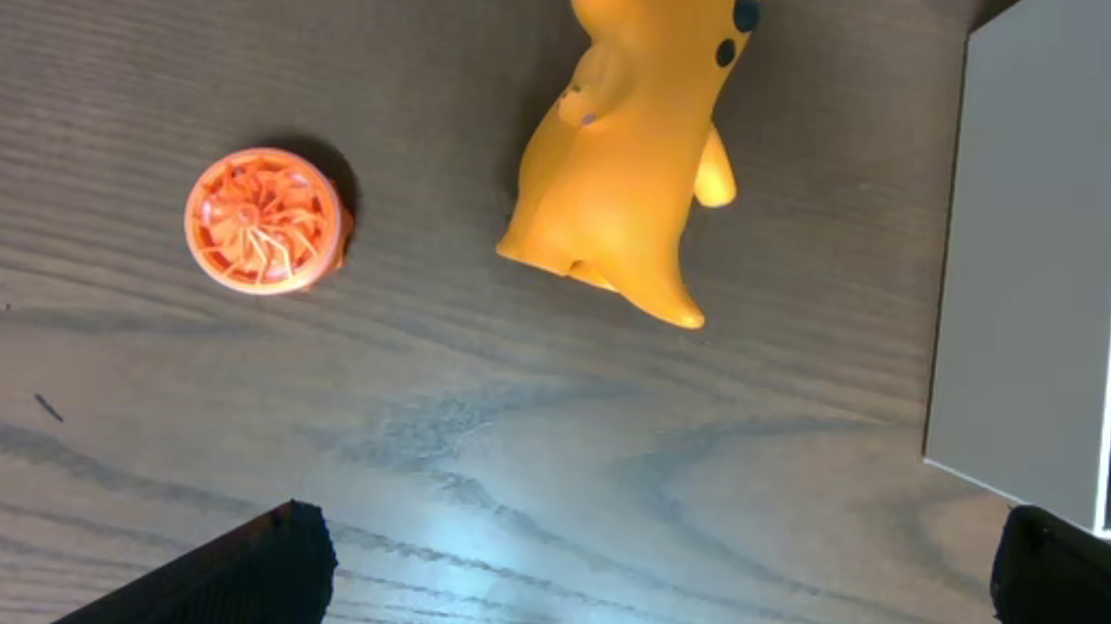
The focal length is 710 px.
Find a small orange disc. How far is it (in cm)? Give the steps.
Pixel: (269, 222)
Opposite edges: (268, 148), (268, 293)
Apparent size = 293 - 148 = 145 px
True size ≈ 5.1 cm
Distance from the camera = focal length · true size / apparent size = 710 · 5.1 / 145 = 25.0 cm
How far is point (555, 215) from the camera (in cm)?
22.4
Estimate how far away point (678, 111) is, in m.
0.226
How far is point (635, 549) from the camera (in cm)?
28.6
